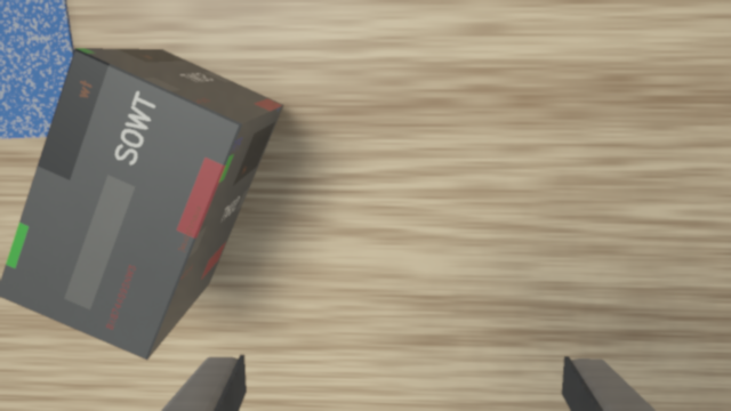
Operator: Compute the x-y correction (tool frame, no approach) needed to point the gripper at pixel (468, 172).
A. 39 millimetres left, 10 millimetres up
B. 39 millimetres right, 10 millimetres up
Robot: B
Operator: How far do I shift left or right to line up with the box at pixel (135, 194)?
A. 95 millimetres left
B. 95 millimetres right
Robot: A
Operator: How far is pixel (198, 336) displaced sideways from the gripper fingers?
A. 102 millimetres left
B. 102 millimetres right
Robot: A
